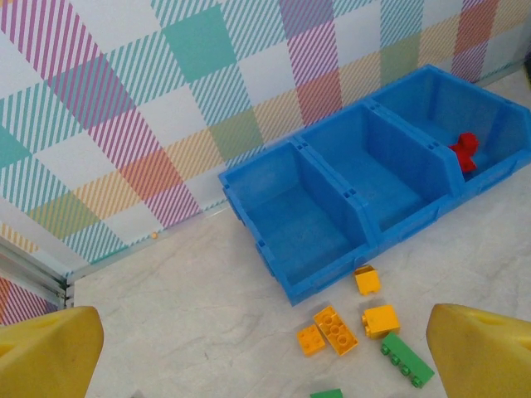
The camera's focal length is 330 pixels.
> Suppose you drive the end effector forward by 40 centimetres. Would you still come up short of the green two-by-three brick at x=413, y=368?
no
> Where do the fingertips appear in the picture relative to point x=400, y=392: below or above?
The fingertips appear above point x=400, y=392 in the picture.
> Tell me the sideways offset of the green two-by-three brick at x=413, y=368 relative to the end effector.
That's 18.4 centimetres right.
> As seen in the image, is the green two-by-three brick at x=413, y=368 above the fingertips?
No.
